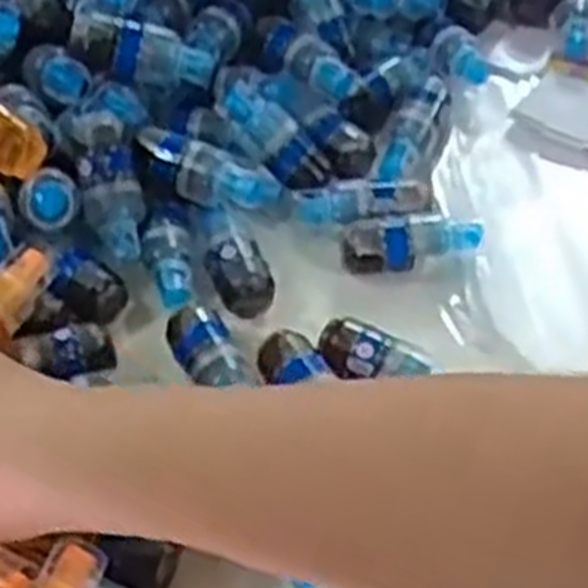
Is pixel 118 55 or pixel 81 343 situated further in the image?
pixel 118 55

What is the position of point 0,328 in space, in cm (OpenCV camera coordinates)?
(-14.0, 1.7, 54.5)

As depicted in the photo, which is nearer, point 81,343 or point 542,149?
point 81,343

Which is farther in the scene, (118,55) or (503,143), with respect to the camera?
(503,143)

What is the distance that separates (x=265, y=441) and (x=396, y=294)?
10.60 inches

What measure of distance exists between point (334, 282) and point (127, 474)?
27.1 centimetres

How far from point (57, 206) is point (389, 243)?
0.176m

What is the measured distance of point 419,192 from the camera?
633 millimetres

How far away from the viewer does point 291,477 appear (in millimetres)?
372

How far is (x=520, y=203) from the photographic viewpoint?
66.3 centimetres

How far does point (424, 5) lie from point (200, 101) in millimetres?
180

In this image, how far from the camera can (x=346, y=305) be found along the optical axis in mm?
622

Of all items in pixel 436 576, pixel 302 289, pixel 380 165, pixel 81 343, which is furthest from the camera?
pixel 380 165

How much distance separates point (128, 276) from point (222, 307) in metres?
0.059

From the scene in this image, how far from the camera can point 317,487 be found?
371 mm

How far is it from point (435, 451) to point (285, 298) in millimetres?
261

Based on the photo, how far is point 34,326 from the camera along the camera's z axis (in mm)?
574

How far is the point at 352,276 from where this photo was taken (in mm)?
630

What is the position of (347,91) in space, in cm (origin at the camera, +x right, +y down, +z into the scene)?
(3.3, -12.2, 69.3)

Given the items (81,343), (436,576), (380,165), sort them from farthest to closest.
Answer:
(380,165) → (81,343) → (436,576)

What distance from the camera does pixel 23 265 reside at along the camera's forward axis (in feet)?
1.845

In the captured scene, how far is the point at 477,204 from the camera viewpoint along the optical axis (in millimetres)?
669

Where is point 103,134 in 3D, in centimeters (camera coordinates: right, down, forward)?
(-10.2, -8.5, 61.4)
